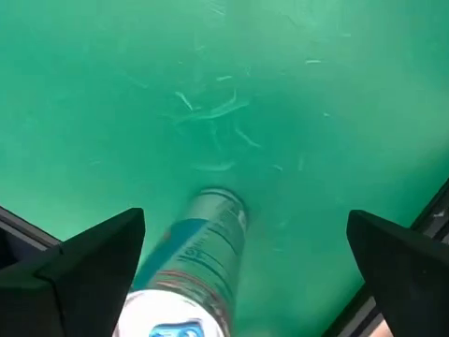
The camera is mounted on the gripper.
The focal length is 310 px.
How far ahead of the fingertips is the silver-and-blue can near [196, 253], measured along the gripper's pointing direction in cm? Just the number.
3.9
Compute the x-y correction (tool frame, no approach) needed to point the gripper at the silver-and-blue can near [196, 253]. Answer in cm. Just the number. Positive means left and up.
+2.3, -4.1
